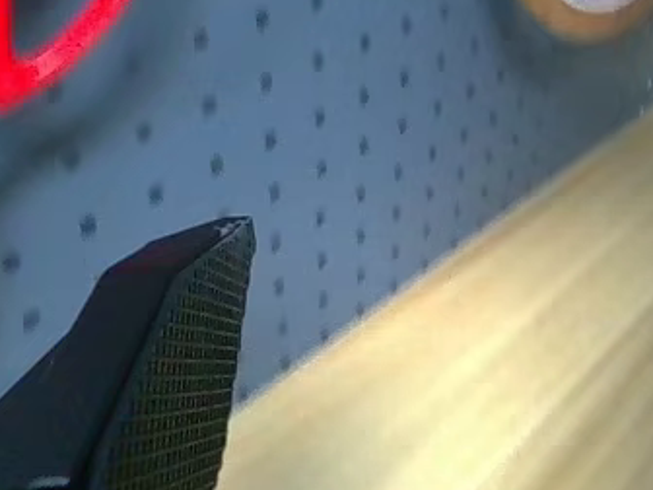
How far does the camera sit from the spot at pixel (376, 113)? Tell me briefly.
Close to 309 mm.
For the spot at pixel (397, 360) and the spot at pixel (10, 220), which is farther from the camera? Tell me briefly.
The spot at pixel (397, 360) is farther.
More than 340 mm between the camera and the spot at pixel (634, 205)? (Y/N)
Y.
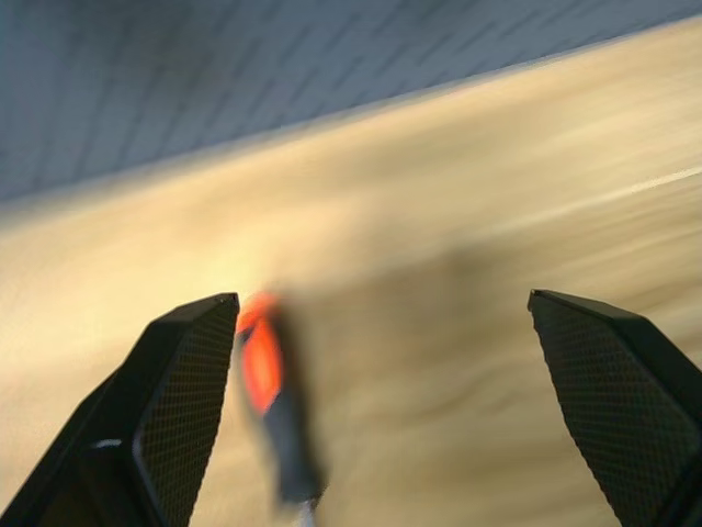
How far does the camera sit from the spot at pixel (368, 361)? Tell me briefly.
Close to 191 mm.
For the spot at pixel (144, 121) and the spot at pixel (450, 404), which is farther from the camera? Tell me briefly.
The spot at pixel (144, 121) is farther.
More than 79 mm between the camera and the spot at pixel (344, 359)? (Y/N)
Y.
